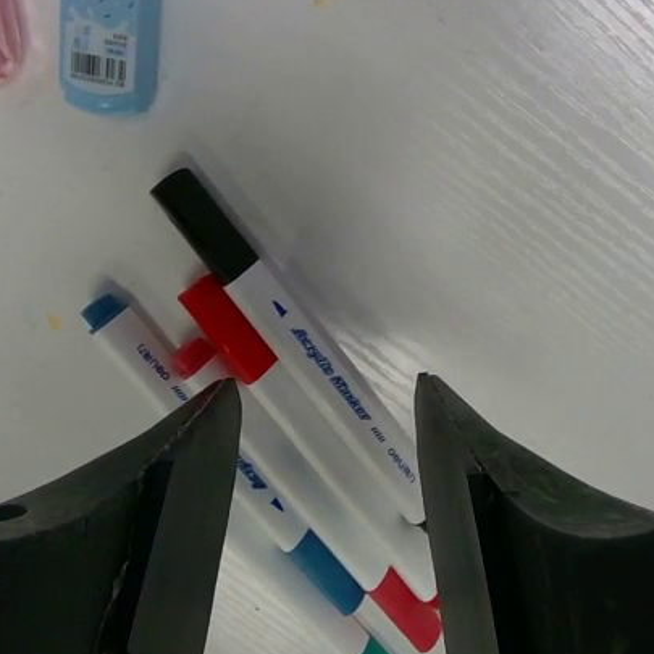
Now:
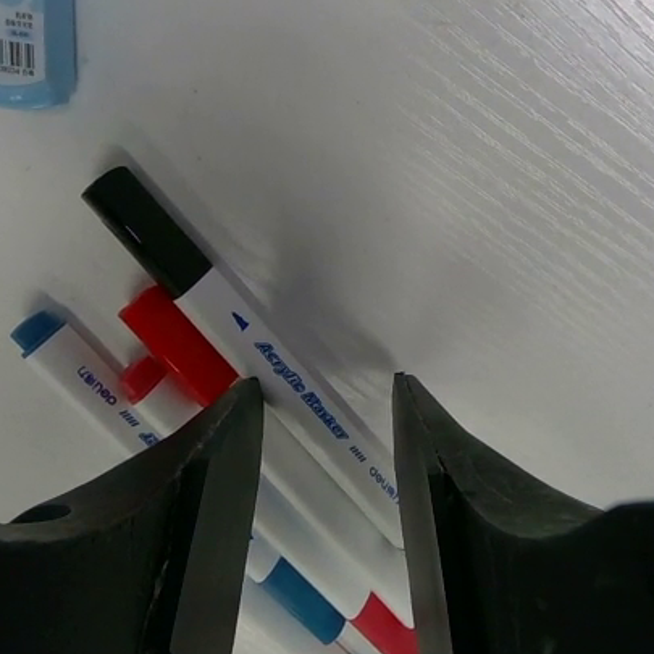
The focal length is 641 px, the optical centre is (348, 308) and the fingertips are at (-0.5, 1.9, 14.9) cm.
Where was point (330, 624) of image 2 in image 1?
[351, 596]
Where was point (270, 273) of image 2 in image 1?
[308, 266]
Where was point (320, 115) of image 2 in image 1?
[361, 128]
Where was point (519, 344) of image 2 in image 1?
[531, 337]
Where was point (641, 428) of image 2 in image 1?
[642, 419]
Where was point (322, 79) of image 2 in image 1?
[365, 98]
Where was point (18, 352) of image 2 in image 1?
[86, 329]
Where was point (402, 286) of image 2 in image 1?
[427, 281]
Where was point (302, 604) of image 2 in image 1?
[327, 576]
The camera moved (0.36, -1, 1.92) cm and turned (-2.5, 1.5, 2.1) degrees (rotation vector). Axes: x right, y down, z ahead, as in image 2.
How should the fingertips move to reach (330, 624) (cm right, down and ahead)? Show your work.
Same point in image 1: (351, 596)
Lens distortion: small
Without the rotation = (351, 596) rotated by (2.5, -1.5, -2.1) degrees = (344, 563)
Shift in y = 563 − 624 = -61 px
Pixels from centre = 563 − 308 = 255 px
Depth = (focal length × move down − pixels from centre × move ahead) ÷ shift = (641 × (-1) − 255 × 1.92) ÷ (-61) = (-641 − 489.6) ÷ (-61) = -1130.6 ÷ (-61) = 18.5 cm
Right of the camera = (x − centre x) × depth ÷ focal length = (330 − 348) × 18.5 ÷ 641 = -0.5 cm
Down from the camera = (y − centre y) × depth ÷ focal length = (624 − 308) × 18.5 ÷ 641 = 9.1 cm
From the fingertips = (right, down, depth) − fingertips = (-0.5, 9.1, 18.5) − (-0.5, 1.9, 14.9) = (0.0, 7.2, 3.6) cm
Between the fingers? no
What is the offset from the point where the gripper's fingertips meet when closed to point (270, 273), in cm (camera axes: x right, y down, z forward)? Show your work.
Same point in image 1: (308, 266)
Lens distortion: small
Without the rotation = (308, 266) rotated by (2.5, -1.5, -2.1) degrees = (289, 240)
Shift in y = 240 − 273 = -33 px
Pixels from centre = 240 − 308 = -68 px
Depth = (focal length × move down − pixels from centre × move ahead) ÷ shift = (641 × (-1) − (-68) × 1.92) ÷ (-33) = (-641 − (-130.56)) ÷ (-33) = -510.44 ÷ (-33) = 15.5 cm
Right of the camera = (x − centre x) × depth ÷ focal length = (270 − 348) × 15.5 ÷ 641 = -1.9 cm
Down from the camera = (y − centre y) × depth ÷ focal length = (273 − 308) × 15.5 ÷ 641 = -0.8 cm
From the fingertips = (right, down, depth) − fingertips = (-1.9, -0.8, 15.5) − (-0.5, 1.9, 14.9) = (-1.4, -2.7, 0.6) cm
Between the fingers? no
